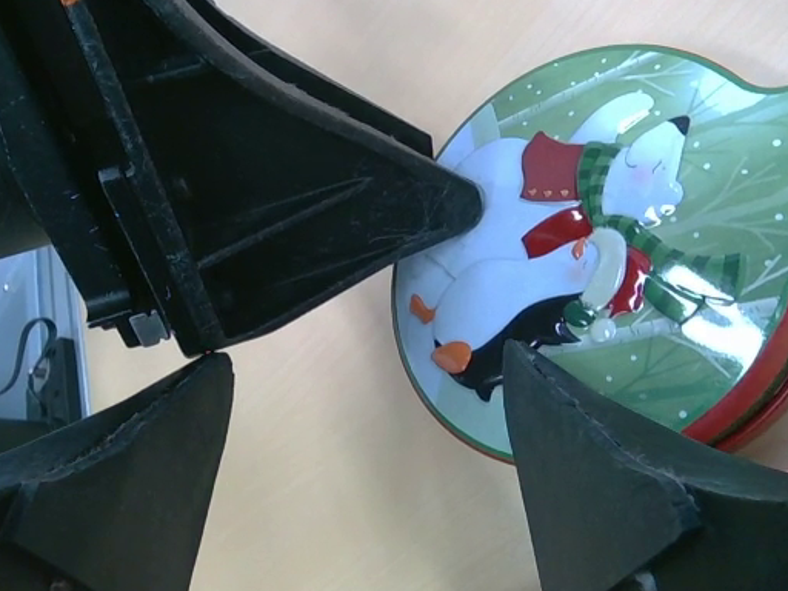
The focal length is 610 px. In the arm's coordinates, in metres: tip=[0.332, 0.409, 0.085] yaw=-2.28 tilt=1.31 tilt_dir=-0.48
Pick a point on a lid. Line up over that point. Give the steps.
Lid: pixel (674, 236)
Where the gripper would land: (446, 380)
Gap right in the picture ~ 0.066 m
Gap up in the picture ~ 0.024 m
Picture right, in the arm's axes = (cos(yaw), sin(yaw)) = (cos(-2.28), sin(-2.28)) = (-0.651, -0.759)
Picture up, in the arm's axes = (-sin(yaw), cos(yaw)) = (0.759, -0.651)
Move = gap right * picture right + gap up * picture up = 0.066 * (-0.651, -0.759) + 0.024 * (0.759, -0.651) = (-0.025, -0.066) m
Target = tip + move = (0.332, 0.409) + (-0.025, -0.066) = (0.307, 0.343) m
Distance to move = sqrt((-0.025)**2 + (-0.066)**2) = 0.071 m
Lined up before moving (within 0.02 m)? 0.071 >= 0.02, so no
